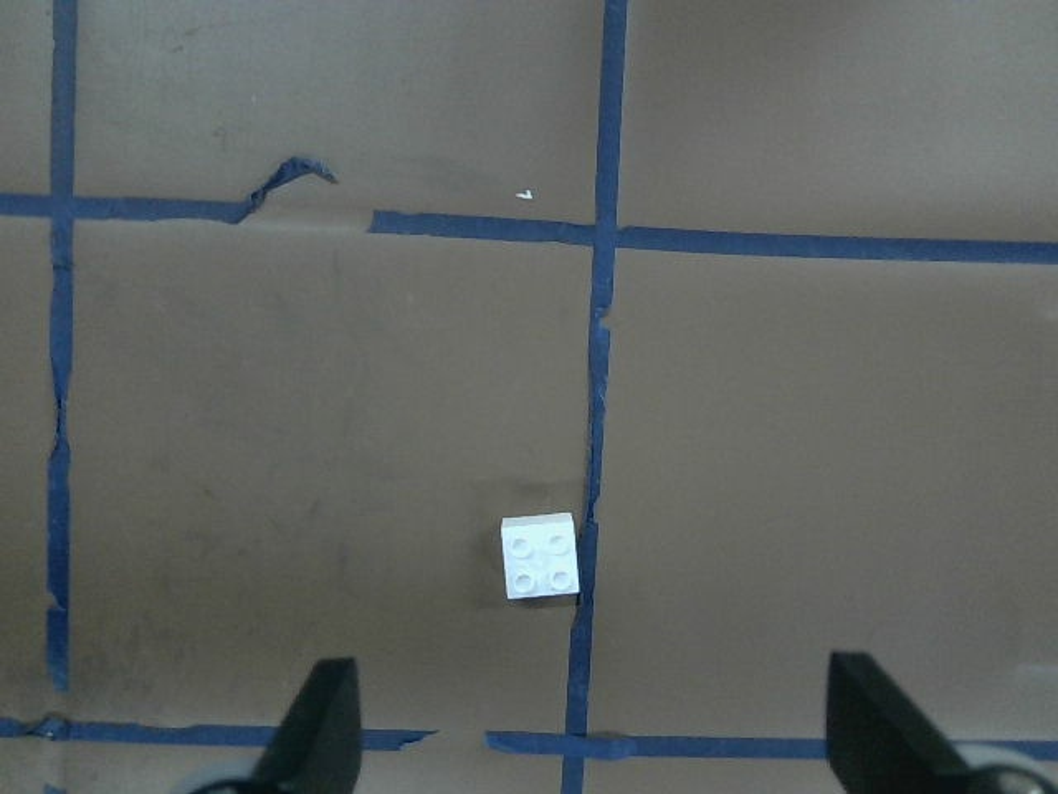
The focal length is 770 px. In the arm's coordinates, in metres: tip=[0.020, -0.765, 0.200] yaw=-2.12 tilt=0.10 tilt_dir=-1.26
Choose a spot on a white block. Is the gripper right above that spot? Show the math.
White block: at (538, 541)
Where the gripper would land: (531, 509)
Offset right in the picture ≈ 0.001 m
Offset up in the picture ≈ -0.012 m
Picture right, in the arm's axes = (cos(yaw), sin(yaw)) = (cos(-2.12), sin(-2.12)) = (-0.522, -0.853)
Picture up, in the arm's axes = (-sin(yaw), cos(yaw)) = (0.853, -0.522)
Move = offset right × picture right + offset up × picture up = 0.001 × (-0.522, -0.853) + (-0.012) × (0.853, -0.522) = (-0.011, 0.005) m
New position = tip + move = (0.020, -0.765) + (-0.011, 0.005) = (0.009, -0.760) m
Length of the move = √((-0.011)² + 0.005²) = 0.012 m
Lined up (within 0.02 m)? 0.012 < 0.02, so yes
